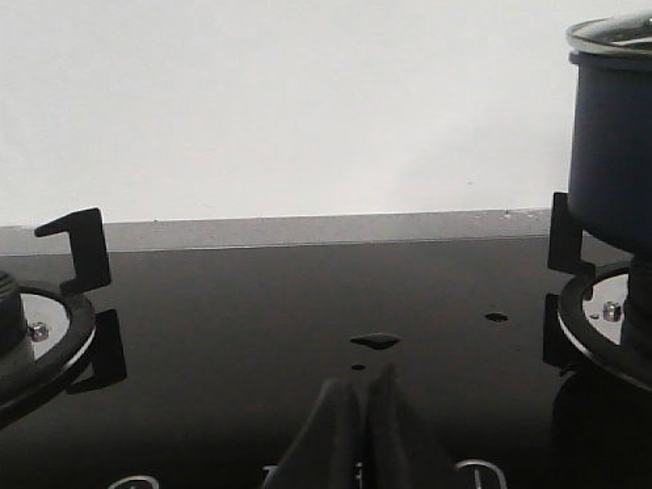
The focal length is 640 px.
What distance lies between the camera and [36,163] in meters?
0.584

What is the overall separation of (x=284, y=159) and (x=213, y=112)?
0.072 m

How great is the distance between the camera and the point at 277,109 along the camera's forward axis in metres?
0.559

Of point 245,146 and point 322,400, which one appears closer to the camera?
point 322,400

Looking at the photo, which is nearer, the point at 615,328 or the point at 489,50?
the point at 615,328

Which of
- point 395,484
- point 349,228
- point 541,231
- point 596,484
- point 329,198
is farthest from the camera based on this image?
point 329,198

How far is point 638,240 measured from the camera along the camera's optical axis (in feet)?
0.899

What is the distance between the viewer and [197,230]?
1.866 ft

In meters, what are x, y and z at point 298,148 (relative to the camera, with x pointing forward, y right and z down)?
(0.570, -0.024, -0.084)

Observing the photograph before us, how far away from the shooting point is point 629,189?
0.274 meters

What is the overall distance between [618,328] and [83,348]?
28.3cm

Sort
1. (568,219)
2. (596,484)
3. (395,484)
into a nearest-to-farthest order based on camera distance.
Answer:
1. (395,484)
2. (596,484)
3. (568,219)

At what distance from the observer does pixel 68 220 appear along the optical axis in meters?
0.387

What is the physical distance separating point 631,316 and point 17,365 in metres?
0.310

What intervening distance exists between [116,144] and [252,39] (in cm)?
15.1

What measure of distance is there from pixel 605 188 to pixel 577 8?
29.6 cm

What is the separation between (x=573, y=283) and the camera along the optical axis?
381 millimetres

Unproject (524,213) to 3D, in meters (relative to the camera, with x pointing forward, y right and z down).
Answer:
(0.561, 0.174, -0.028)

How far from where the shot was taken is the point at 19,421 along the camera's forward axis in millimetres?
306

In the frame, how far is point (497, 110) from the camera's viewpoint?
549mm

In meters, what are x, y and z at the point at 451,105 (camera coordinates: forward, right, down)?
(0.550, 0.108, -0.119)

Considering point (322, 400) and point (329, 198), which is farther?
point (329, 198)

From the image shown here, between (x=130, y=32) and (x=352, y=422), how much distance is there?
51.4 cm
